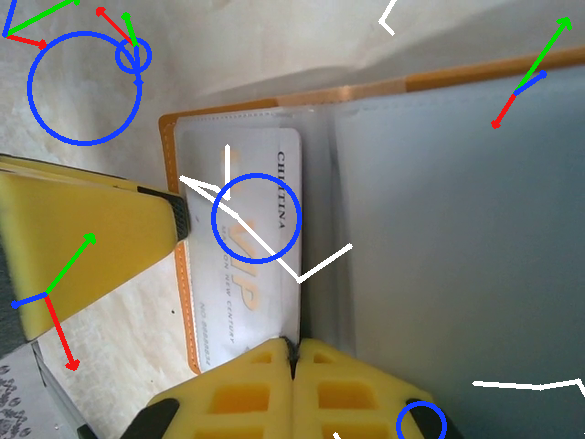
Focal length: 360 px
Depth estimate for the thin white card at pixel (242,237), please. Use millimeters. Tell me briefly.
Depth: 100mm.

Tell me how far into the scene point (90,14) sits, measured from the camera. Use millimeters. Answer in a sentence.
The camera is 152mm from point (90,14).

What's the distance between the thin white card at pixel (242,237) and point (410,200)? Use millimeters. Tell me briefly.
Straight line: 48mm.

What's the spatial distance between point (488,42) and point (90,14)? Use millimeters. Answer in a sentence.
It comes to 162mm.

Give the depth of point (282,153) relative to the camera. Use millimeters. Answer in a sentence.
It's roughly 84mm from the lens.

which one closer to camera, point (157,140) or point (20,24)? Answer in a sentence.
Point (157,140) is closer.

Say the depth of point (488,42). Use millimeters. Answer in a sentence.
Its depth is about 60mm.

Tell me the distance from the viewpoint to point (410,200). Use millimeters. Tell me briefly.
70mm, roughly.

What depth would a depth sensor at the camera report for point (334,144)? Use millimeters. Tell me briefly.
Maybe 79mm.

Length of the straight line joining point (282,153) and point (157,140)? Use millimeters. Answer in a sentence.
It comes to 78mm.

